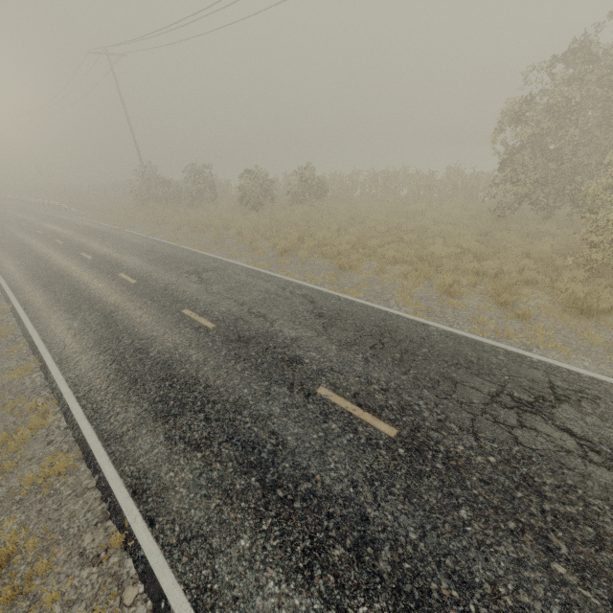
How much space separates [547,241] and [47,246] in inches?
1055

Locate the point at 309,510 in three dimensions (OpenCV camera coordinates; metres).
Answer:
(0.05, 2.94, 4.43)

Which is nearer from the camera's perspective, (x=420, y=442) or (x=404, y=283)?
(x=420, y=442)

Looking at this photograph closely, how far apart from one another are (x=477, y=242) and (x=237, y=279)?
938 cm

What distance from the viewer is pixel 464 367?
6.52 metres

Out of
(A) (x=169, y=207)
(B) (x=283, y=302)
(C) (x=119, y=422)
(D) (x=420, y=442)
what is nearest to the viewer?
(D) (x=420, y=442)

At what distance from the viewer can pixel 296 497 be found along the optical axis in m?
4.61

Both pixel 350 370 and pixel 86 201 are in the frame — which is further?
pixel 86 201

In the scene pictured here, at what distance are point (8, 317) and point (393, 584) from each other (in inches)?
596

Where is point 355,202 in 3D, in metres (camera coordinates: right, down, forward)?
(3.39, -7.15, 21.08)

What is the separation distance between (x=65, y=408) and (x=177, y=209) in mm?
20767

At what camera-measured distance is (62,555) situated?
4.54 metres

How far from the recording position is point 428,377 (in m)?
6.33

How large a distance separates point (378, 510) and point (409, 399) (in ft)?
7.04

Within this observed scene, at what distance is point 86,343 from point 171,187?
2263 centimetres

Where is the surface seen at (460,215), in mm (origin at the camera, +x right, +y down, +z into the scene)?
(7512, -4470, 14977)

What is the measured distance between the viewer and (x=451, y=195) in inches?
759

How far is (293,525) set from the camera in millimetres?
4301

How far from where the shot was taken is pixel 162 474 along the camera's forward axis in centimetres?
524

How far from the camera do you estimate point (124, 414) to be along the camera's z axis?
21.4ft

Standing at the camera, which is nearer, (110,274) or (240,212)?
(110,274)

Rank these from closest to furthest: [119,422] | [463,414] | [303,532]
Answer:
1. [303,532]
2. [463,414]
3. [119,422]

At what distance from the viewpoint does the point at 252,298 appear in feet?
33.7
